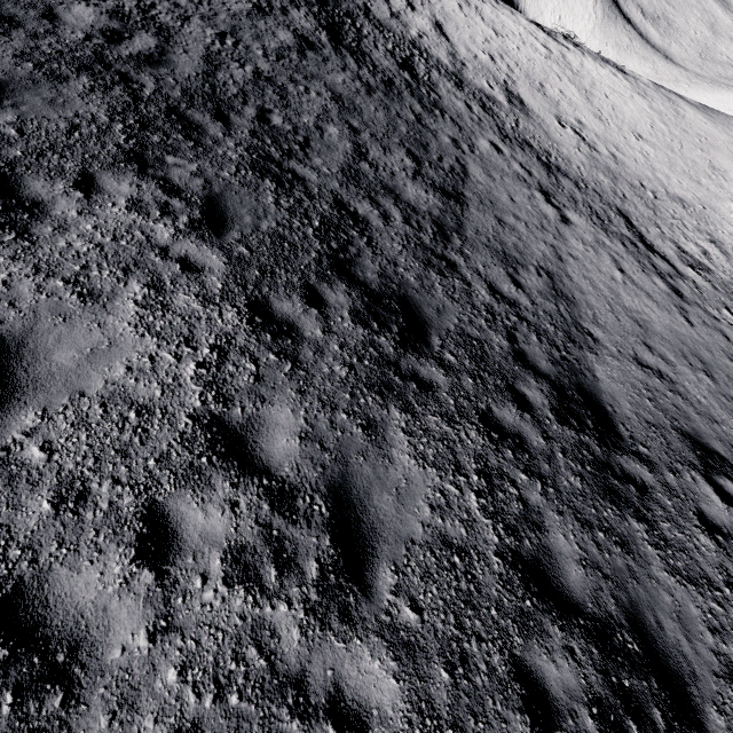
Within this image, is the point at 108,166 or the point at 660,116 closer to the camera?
the point at 108,166

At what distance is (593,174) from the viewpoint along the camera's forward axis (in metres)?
17.9

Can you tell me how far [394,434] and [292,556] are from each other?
6.87ft

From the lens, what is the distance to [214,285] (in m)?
5.64

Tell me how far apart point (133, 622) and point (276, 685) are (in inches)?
52.7

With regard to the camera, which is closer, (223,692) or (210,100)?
(223,692)

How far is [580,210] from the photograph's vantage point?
592 inches

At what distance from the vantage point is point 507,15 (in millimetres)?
26094

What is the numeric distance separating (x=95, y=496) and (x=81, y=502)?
111 mm

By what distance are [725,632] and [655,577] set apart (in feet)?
3.23

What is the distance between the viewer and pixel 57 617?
2980mm

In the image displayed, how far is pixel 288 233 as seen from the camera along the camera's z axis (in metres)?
7.19

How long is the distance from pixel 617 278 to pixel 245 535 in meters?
13.5

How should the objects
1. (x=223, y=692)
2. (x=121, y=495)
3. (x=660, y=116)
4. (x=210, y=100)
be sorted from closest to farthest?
(x=223, y=692)
(x=121, y=495)
(x=210, y=100)
(x=660, y=116)

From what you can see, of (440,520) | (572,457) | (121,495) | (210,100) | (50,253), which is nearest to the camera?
(121,495)

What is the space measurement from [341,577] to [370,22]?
22.7m

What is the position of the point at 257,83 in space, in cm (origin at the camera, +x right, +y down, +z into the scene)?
(-307, -796, 1030)

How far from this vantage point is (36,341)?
427cm

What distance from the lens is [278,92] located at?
1053 centimetres

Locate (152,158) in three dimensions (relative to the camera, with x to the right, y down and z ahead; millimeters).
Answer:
(-4068, -3959, 6980)

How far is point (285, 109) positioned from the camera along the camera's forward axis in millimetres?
10156

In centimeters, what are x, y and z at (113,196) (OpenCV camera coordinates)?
(-418, -282, 607)

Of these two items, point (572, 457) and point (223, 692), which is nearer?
point (223, 692)
